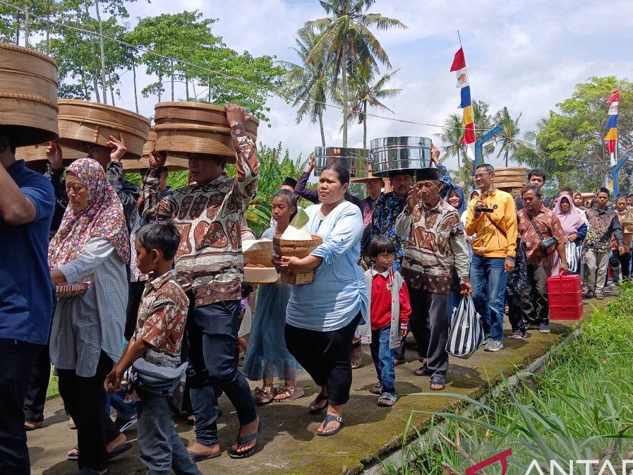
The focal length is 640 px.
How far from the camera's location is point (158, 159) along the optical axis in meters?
4.35

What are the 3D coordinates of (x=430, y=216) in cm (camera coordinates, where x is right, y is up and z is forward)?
(101, 19, 568)

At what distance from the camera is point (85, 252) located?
11.6 feet

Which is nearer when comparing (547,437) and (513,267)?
(547,437)

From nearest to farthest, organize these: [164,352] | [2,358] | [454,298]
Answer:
[2,358]
[164,352]
[454,298]

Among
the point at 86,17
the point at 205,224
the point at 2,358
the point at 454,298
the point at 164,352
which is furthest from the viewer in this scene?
the point at 86,17

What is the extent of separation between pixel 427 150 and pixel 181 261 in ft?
8.98

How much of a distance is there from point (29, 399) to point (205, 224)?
1913mm

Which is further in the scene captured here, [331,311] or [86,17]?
[86,17]

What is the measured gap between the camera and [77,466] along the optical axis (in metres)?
3.88

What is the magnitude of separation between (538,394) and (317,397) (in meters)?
1.87

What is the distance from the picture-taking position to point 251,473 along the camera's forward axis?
364cm

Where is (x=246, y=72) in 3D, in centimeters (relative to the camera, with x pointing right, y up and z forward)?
(-302, 714, 2779)

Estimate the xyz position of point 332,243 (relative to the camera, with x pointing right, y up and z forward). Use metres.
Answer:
(0.11, -0.04, 4.26)

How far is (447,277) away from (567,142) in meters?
39.0

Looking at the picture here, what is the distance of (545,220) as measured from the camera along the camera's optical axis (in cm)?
819

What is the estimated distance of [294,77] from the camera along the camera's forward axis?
34.1 meters

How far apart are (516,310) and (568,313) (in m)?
0.70

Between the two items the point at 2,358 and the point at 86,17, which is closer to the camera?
the point at 2,358

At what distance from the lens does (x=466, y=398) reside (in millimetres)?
2807

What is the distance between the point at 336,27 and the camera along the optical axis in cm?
3081

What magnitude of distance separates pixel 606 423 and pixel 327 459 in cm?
156

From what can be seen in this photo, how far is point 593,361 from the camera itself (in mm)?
6639
